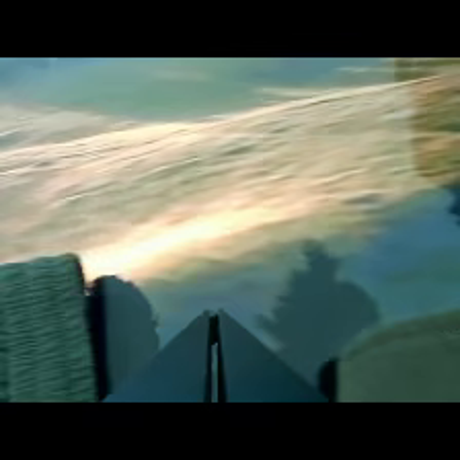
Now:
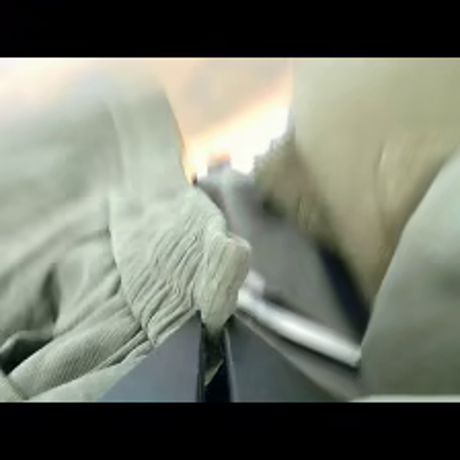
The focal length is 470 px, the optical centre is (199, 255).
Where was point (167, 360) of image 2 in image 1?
on the gripper
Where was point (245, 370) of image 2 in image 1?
on the gripper
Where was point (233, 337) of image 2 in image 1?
on the gripper
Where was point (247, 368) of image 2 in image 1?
on the gripper
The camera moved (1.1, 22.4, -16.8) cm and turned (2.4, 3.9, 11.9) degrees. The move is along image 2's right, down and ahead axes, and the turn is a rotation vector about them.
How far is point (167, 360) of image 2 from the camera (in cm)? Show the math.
Same point in image 1: it moves with the camera, so can't triangulate
Depth by eye ≈ 14.5 cm
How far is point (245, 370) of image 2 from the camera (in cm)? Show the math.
Same point in image 1: it moves with the camera, so can't triangulate
Depth by eye ≈ 13.9 cm
